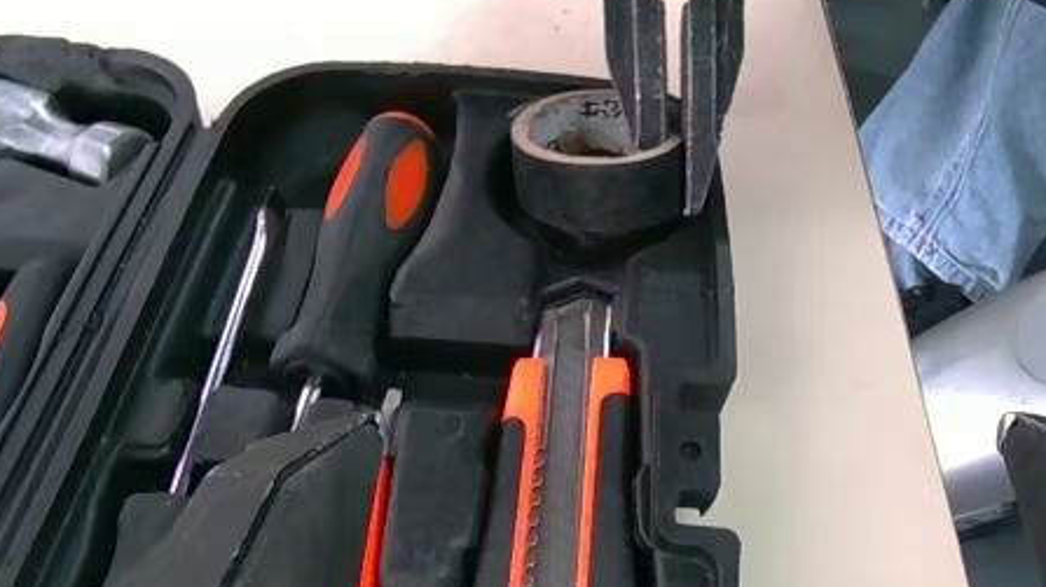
### How far should the jaws open to grab the tape roll? Roughly is fine. Don't use digits.
four centimetres

